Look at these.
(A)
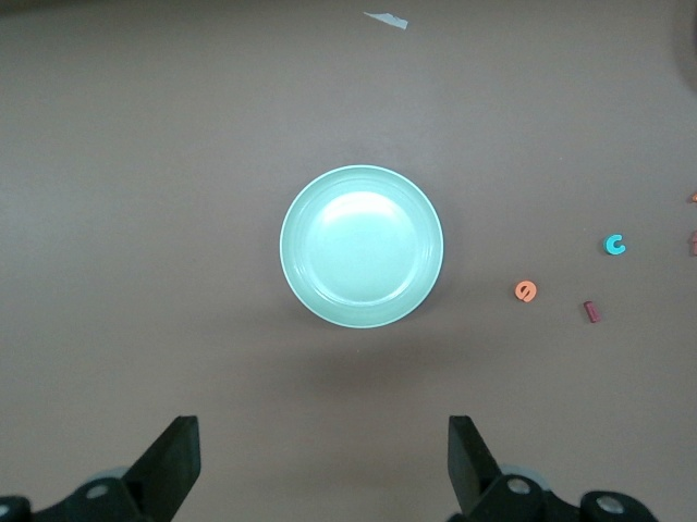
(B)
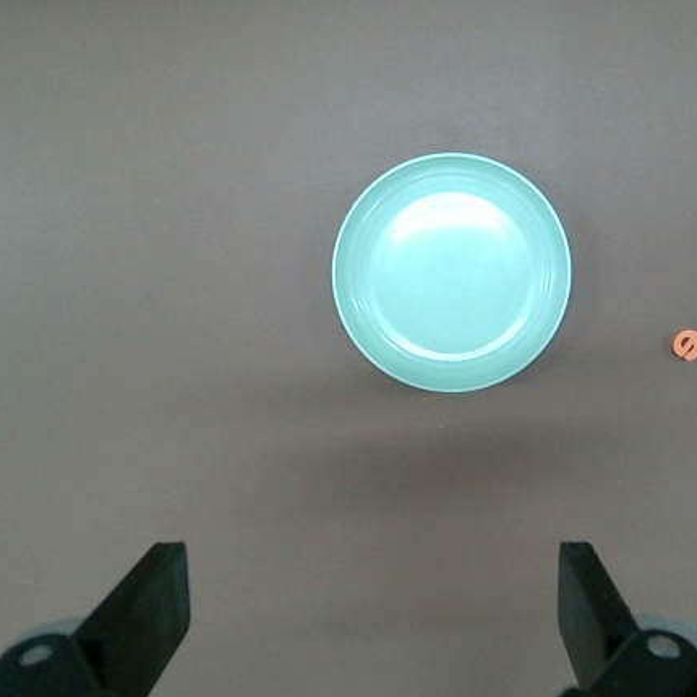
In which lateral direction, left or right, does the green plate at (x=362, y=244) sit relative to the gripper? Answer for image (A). right
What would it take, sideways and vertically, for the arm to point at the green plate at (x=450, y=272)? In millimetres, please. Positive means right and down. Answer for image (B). 39, -68
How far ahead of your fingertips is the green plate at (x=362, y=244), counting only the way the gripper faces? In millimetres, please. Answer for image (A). 371
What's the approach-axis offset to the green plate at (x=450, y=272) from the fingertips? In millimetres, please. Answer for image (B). 382
